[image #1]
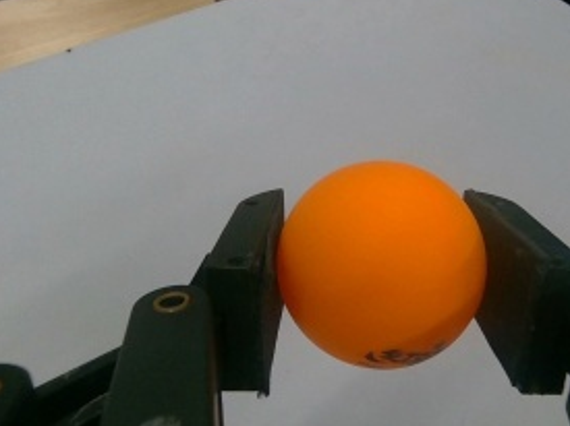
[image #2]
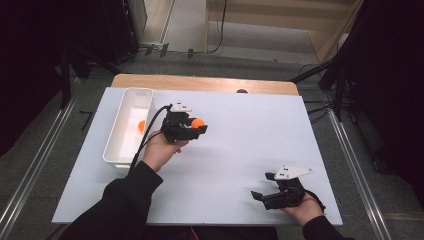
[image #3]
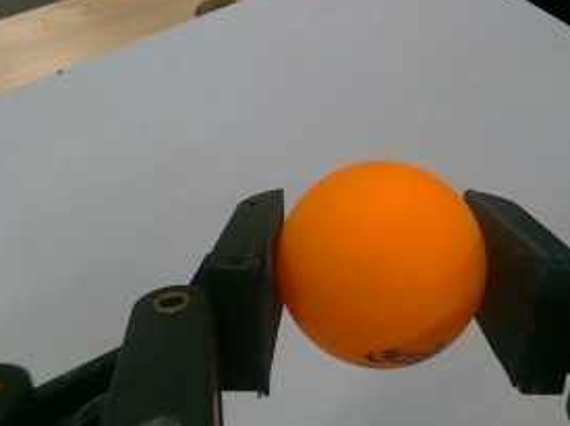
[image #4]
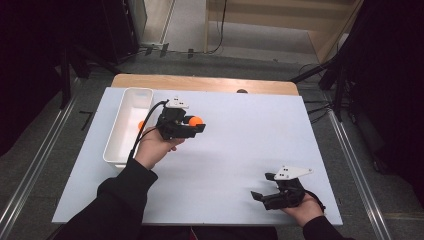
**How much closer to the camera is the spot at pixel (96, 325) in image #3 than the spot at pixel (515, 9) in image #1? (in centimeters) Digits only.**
16.3

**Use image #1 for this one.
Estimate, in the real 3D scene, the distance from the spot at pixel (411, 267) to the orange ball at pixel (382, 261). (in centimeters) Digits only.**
0.5

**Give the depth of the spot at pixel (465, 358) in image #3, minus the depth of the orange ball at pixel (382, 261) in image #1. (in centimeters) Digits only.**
14.4

